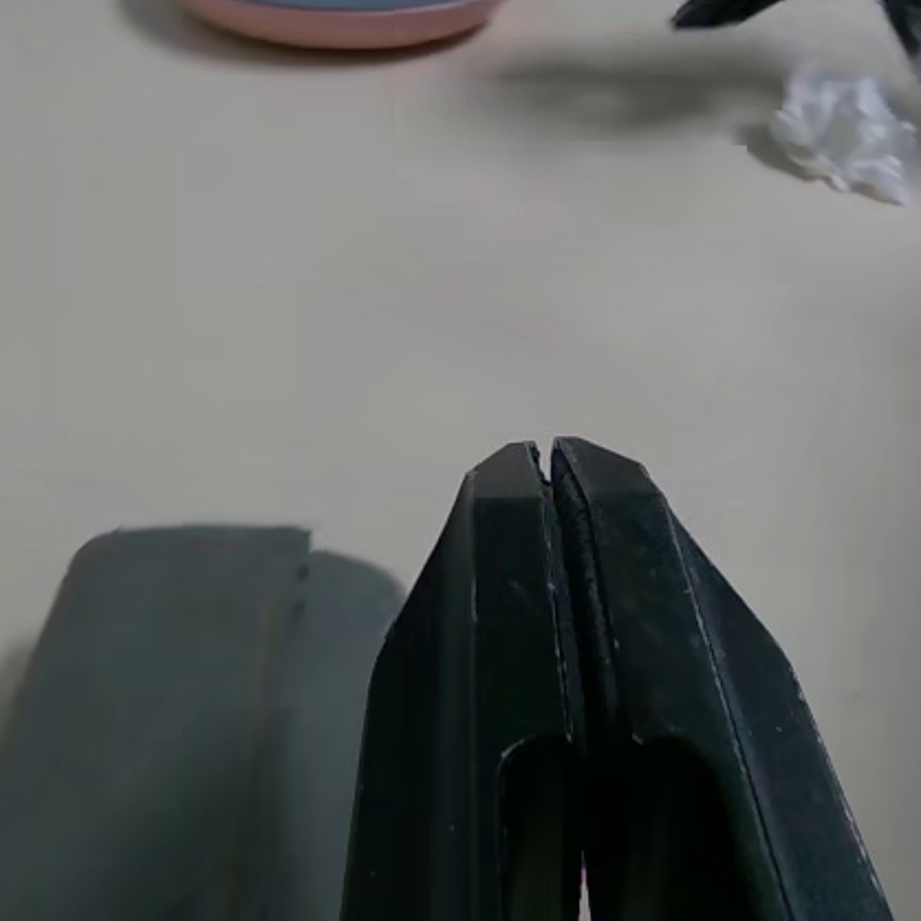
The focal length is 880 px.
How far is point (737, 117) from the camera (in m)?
0.380
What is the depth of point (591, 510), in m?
0.075
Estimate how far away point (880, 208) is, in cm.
33.5
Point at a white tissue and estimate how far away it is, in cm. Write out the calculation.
Pixel: (833, 126)
Opposite edges: (833, 186), (859, 79)
Span in the image = √((859 − 833)² + (186 − 79)²) = 110 px
Actual span ≈ 4.6 cm
Depth = focal length × actual span ÷ span in the image = 880 × 4.6 ÷ 110 = 36.8 cm
